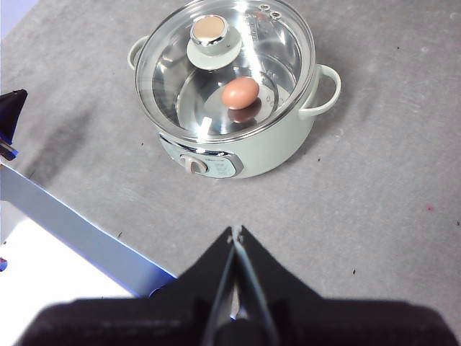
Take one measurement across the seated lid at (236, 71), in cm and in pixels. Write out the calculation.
Physical size ≈ 24.4 cm
Opposite edges: (136, 71), (312, 71)
Size in the image = 312 − 136 = 176 px
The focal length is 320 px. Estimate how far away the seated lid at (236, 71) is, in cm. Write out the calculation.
Distance from the camera = focal length × physical size ÷ size in the image = 320 × 24.4 ÷ 176 = 44.4 cm
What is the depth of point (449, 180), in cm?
45.0
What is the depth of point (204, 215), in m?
0.498
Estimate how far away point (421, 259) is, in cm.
41.8
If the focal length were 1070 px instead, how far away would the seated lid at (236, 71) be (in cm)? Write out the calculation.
Distance from the camera = focal length × physical size ÷ size in the image = 1070 × 24.4 ÷ 176 = 148.3 cm
